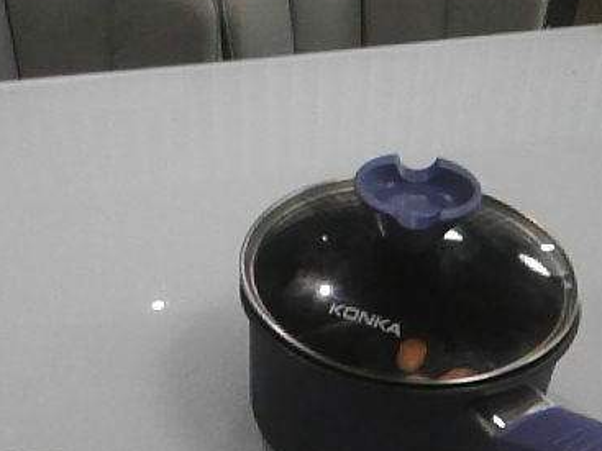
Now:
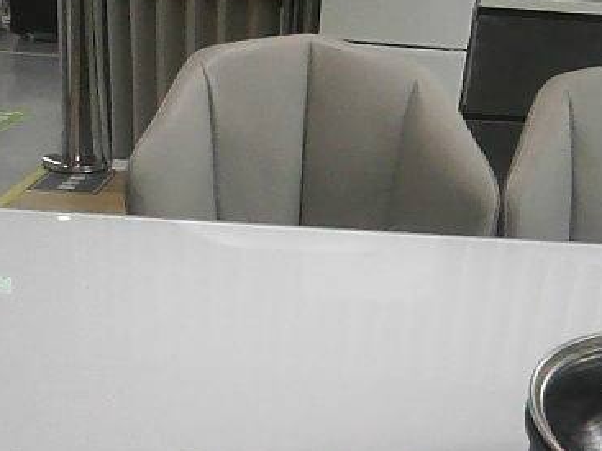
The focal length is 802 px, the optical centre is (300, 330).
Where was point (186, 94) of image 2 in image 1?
out of view
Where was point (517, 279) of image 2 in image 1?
[242, 108]
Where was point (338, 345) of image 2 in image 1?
[79, 217]
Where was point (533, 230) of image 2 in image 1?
[258, 32]
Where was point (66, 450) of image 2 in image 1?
out of view
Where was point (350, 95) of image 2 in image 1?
out of view
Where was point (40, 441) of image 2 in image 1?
out of view
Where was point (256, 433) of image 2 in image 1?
[13, 331]
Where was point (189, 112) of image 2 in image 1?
out of view
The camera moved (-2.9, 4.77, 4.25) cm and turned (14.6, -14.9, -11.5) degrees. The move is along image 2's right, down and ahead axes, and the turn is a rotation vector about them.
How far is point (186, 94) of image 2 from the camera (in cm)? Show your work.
In image 1: out of view, so can't triangulate
Depth: about 104.8 cm
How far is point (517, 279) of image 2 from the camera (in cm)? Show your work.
In image 1: (242, 108)
Lens distortion: small
Corrected for the turn = (242, 108) rotated by (-14.6, 14.9, 11.5) degrees = (475, 329)
Parallax in y = 329 - 279 = 50 px
Pixels from centre = 329 - 330 = -1 px
Depth = (focal length * move down - pixels from centre * move ahead) / parallax = (802 * 4.77 - (-1) * 4.25) / 50 = (3825.54 - (-4.25)) / 50 = 3829.79 / 50 = 76.6 cm
